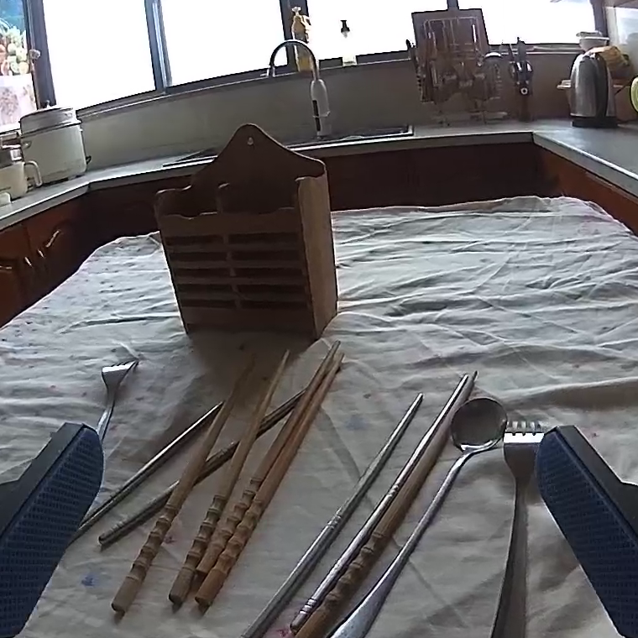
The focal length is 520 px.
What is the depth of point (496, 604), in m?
0.169
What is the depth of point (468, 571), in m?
0.190
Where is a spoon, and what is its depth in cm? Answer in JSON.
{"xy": [477, 426], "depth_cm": 27.8}
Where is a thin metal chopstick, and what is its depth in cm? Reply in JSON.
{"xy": [323, 539], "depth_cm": 22.1}
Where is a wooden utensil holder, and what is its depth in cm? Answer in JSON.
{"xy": [248, 243], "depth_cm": 41.8}
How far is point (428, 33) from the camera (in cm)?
157.2
